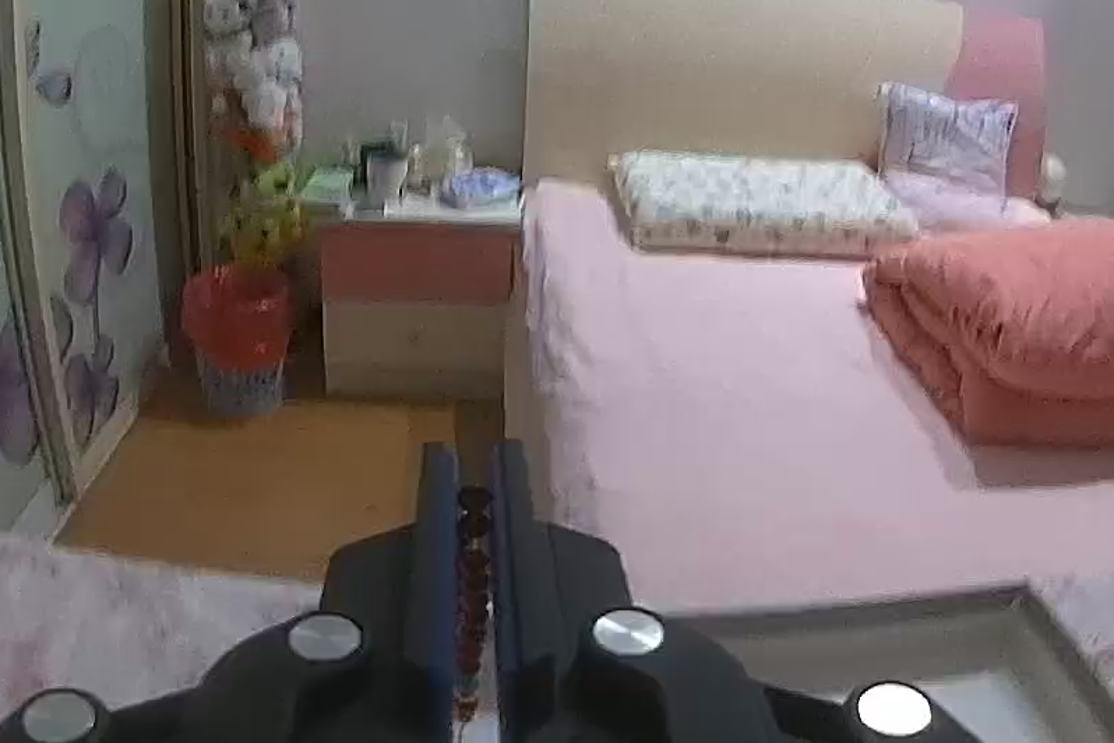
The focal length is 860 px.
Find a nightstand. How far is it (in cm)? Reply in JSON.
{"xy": [416, 284], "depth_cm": 189.5}
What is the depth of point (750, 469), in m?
1.001
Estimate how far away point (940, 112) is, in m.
1.907
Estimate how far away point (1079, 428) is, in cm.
98.6
